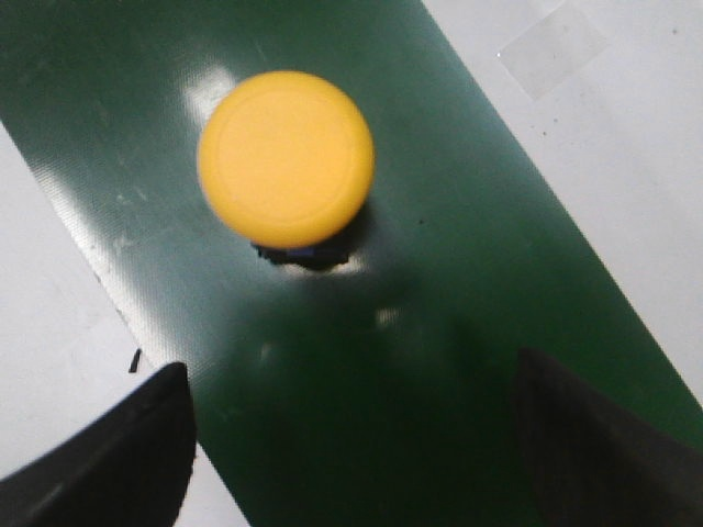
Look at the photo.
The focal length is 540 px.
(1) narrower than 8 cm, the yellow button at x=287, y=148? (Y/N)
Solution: Y
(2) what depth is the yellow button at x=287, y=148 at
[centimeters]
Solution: 10.8 cm
